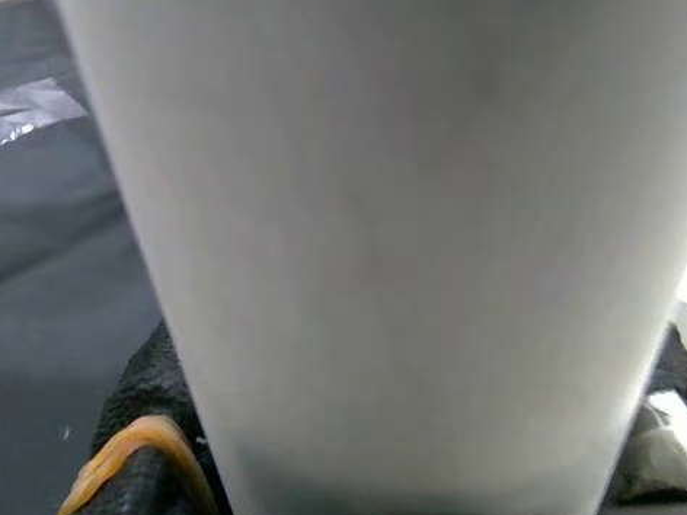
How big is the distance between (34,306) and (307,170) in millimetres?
210

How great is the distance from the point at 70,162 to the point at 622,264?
298 mm

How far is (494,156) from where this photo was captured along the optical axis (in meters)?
0.045

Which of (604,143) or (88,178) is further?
(88,178)

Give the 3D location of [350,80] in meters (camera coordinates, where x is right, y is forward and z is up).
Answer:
(0.000, 0.042, 0.013)

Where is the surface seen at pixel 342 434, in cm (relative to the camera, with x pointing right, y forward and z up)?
(0.0, 6.1, -1.8)

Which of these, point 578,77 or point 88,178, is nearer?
point 578,77

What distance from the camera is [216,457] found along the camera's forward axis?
6.4cm

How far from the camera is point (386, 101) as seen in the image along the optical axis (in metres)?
0.042

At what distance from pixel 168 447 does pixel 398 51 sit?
47mm

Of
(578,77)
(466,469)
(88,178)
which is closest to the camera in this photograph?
(578,77)

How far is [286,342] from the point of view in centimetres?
5.6

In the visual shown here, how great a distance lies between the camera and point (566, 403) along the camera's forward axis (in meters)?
0.062

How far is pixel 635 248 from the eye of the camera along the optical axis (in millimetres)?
53

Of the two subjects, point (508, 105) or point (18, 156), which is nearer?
point (508, 105)

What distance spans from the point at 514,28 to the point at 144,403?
5.4 centimetres

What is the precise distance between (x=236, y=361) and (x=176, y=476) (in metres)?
0.015

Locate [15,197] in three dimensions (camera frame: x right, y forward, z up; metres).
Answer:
(-0.155, 0.271, 0.028)

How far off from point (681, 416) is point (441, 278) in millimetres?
38

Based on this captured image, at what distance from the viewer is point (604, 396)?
0.209ft

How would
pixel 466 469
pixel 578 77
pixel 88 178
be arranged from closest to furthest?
pixel 578 77, pixel 466 469, pixel 88 178

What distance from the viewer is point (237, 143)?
0.046 meters

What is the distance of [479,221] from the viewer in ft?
0.156
